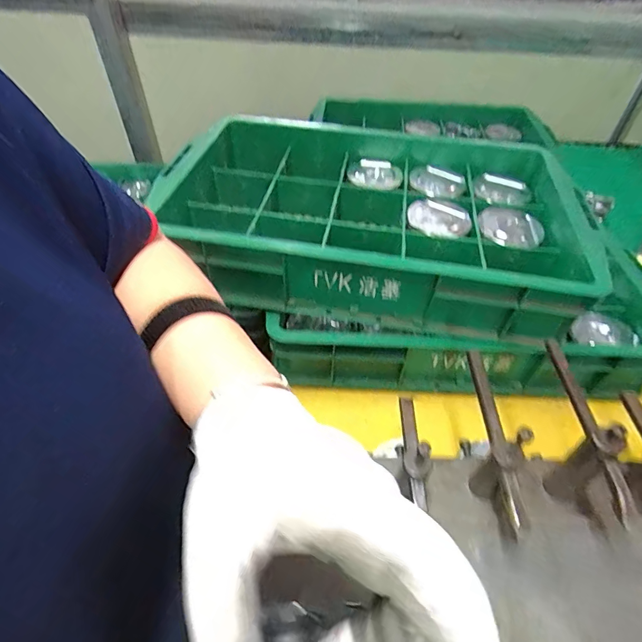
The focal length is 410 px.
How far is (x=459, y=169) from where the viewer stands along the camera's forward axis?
622 mm

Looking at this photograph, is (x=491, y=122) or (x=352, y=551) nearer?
(x=352, y=551)

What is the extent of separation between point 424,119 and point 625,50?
0.611m

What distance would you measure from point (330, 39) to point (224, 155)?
0.854 metres

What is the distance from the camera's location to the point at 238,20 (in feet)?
3.928

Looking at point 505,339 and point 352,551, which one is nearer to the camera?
point 352,551

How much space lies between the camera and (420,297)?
0.444 metres

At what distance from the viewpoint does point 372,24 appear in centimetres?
115.2

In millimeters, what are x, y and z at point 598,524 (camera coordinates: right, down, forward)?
(204, 149, 301)

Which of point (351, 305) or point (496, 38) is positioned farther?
point (496, 38)

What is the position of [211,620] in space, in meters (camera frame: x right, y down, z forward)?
(-0.037, 0.102, 0.139)

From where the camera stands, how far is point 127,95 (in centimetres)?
117.9

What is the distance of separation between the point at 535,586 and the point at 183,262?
33.7 cm

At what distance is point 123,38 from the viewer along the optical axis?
1.109 metres

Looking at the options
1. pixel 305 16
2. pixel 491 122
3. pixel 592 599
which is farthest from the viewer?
pixel 305 16

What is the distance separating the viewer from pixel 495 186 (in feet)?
2.019

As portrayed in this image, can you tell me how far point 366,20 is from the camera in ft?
3.736

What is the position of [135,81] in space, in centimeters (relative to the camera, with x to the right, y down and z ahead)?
(-52.0, -67.3, 115.0)

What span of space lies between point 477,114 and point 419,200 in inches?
22.40

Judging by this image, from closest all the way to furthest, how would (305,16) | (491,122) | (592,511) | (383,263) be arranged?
(592,511) → (383,263) → (491,122) → (305,16)

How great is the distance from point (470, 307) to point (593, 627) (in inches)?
10.82

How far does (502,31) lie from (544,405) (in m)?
1.001

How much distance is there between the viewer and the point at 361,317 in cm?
48.4
